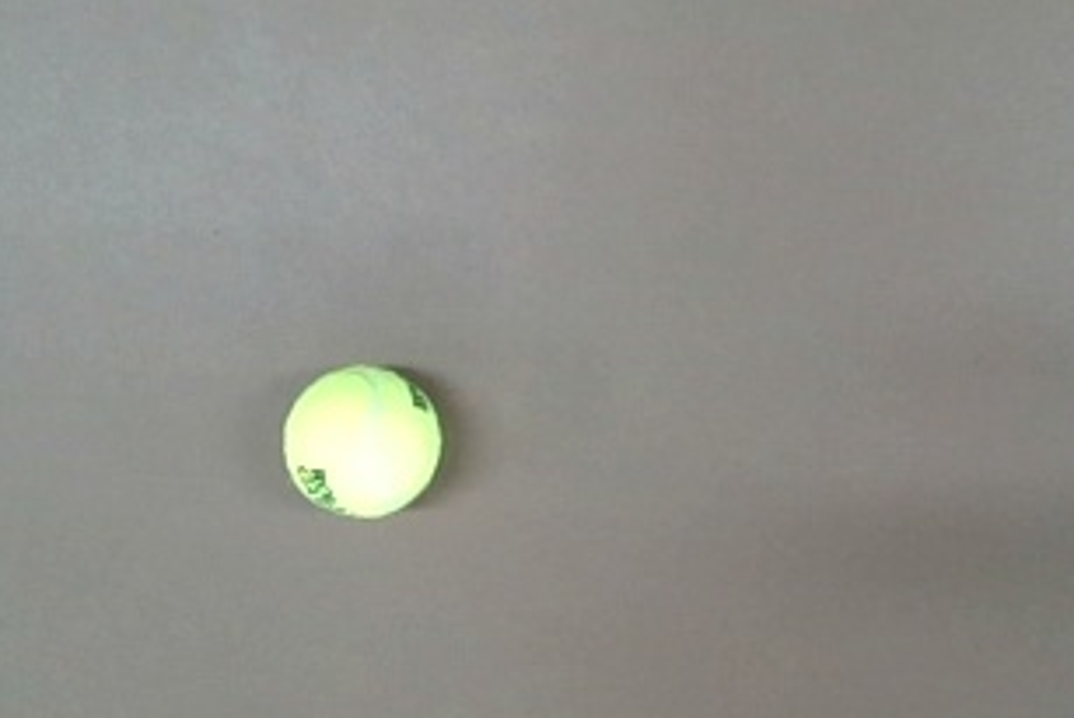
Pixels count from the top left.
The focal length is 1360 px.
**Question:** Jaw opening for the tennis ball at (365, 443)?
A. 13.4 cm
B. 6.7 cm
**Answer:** B.

